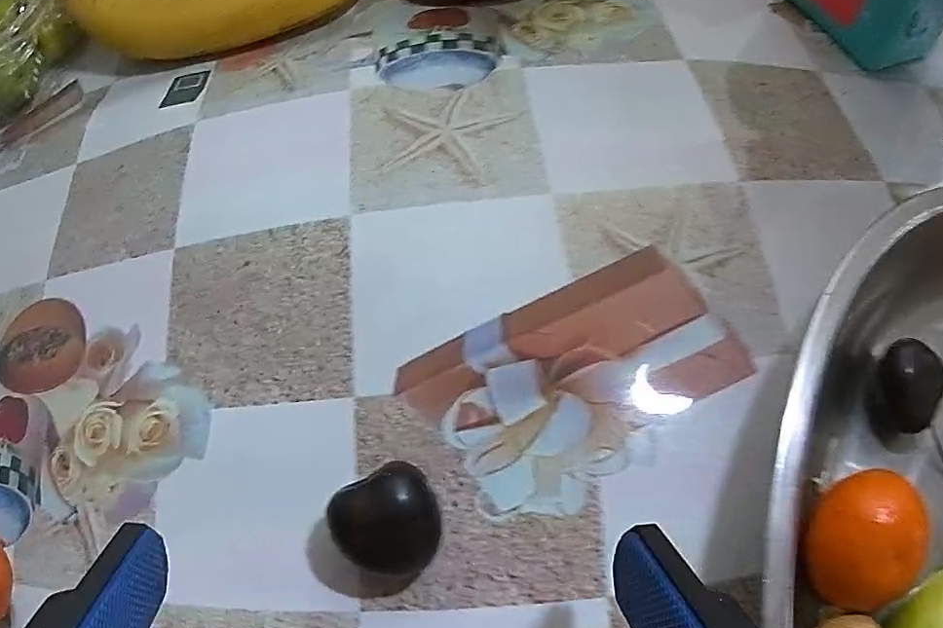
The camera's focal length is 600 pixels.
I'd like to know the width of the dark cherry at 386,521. 0.026 m
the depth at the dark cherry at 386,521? 0.136 m
